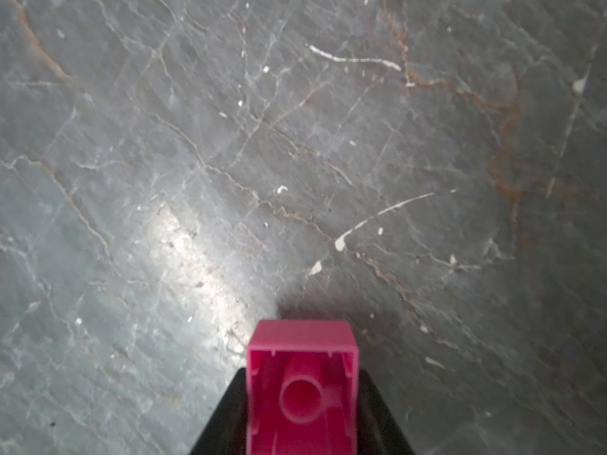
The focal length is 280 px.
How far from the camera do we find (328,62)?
0.325 ft

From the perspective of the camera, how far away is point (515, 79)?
3.69 inches

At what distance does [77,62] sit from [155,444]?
0.470 feet

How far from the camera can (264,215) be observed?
10.5 cm

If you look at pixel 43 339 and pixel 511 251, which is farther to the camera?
pixel 43 339

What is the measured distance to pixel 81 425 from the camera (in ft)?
0.392

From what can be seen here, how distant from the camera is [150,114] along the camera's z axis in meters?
0.107

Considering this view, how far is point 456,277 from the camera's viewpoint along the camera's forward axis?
0.330 ft

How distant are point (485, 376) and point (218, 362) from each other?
3.90 inches

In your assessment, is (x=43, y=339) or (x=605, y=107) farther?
(x=43, y=339)

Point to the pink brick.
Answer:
(302,387)

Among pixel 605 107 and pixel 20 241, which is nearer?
pixel 605 107

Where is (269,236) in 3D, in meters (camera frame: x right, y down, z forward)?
(-0.013, 0.003, 0.106)

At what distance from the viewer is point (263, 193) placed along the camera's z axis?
0.344ft

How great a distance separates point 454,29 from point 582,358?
0.115m

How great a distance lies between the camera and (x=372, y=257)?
0.103 m

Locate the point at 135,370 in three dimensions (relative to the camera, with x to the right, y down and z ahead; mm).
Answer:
(-67, 53, 115)
